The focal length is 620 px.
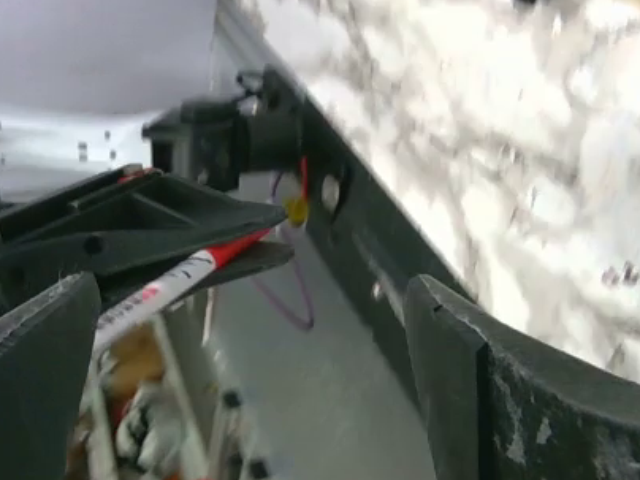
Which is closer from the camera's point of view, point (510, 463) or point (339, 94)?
point (510, 463)

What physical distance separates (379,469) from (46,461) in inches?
19.24

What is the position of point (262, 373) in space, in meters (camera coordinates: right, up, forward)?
(-0.077, -0.174, 0.822)

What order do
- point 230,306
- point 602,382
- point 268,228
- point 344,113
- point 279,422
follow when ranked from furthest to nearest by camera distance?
point 230,306, point 279,422, point 344,113, point 268,228, point 602,382

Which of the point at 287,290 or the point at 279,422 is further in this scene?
the point at 279,422

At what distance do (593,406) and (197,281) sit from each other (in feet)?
0.65

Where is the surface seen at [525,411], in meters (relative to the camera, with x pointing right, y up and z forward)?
(0.028, -0.023, 0.087)

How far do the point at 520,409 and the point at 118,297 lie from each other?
203 millimetres

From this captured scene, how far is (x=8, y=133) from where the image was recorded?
0.55 m

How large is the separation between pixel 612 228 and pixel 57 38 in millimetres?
666

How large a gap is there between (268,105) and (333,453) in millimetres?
366

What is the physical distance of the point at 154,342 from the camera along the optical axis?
2449 mm

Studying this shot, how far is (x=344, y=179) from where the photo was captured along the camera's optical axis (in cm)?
54.9

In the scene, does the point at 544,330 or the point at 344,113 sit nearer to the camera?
the point at 544,330

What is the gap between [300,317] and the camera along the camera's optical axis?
2.241ft

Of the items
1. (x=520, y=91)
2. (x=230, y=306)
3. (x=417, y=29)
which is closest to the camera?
(x=520, y=91)

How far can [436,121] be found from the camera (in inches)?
16.78

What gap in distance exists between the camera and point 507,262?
385 millimetres

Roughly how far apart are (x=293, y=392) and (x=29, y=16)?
540 mm

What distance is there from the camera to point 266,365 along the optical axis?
79.8 centimetres

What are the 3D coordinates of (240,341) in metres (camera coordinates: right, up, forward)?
(-0.116, -0.144, 0.892)

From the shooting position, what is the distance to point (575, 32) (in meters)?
0.32

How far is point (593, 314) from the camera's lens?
334 mm
